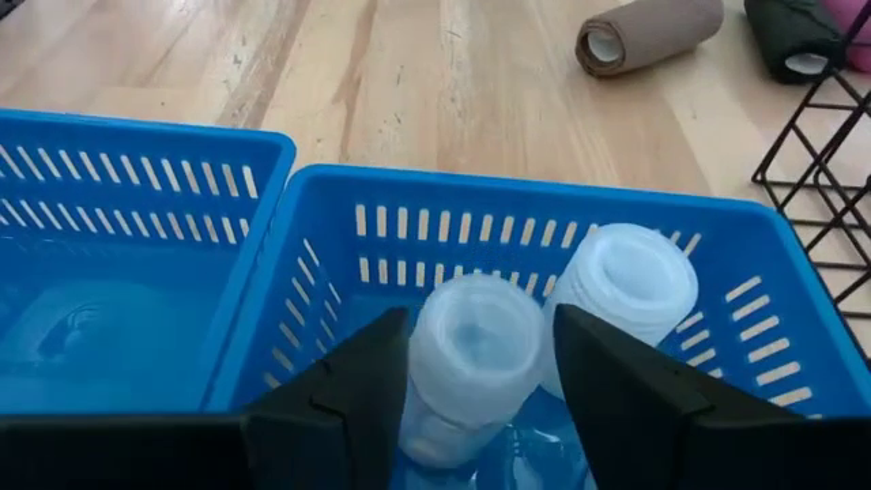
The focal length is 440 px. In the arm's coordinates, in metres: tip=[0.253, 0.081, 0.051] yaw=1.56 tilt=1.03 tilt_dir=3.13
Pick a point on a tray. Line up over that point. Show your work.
Tray: at (327, 204)
Spot straight below the gripper: (479, 325)
Error right in the image ≈ -0.045 m
Error up in the image ≈ 0.045 m
Image right, in the arm's axes = (cos(yaw), sin(yaw)) = (cos(1.56), sin(1.56)) = (0.011, 1.000)
Image up, in the arm's axes = (-sin(yaw), cos(yaw)) = (-1.000, 0.011)
Move = error right × image right + error up × image up = -0.045 × (0.011, 1.000) + 0.045 × (-1.000, 0.011) = (-0.045, -0.045) m
Goal = tip + move = (0.253, 0.081) + (-0.045, -0.045) = (0.208, 0.036) m
Distance to move = √((-0.045)² + (-0.045)²) = 0.064 m
Lined up to begin with (within 0.02 m)? 0.064 ≥ 0.02, so no
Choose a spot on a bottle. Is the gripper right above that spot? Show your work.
Bottle: at (474, 339)
Spot straight below the gripper: (479, 325)
Error right in the image ≈ -0.001 m
Error up in the image ≈ -0.003 m
Image right, in the arm's axes = (cos(yaw), sin(yaw)) = (cos(1.56), sin(1.56)) = (0.011, 1.000)
Image up, in the arm's axes = (-sin(yaw), cos(yaw)) = (-1.000, 0.011)
Move = error right × image right + error up × image up = -0.001 × (0.011, 1.000) + (-0.003) × (-1.000, 0.011) = (0.003, -0.001) m
Goal = tip + move = (0.253, 0.081) + (0.003, -0.001) = (0.256, 0.080) m
Distance to move = √(0.003² + (-0.001)²) = 0.003 m
Lined up (within 0.02 m)? 0.003 < 0.02, so yes
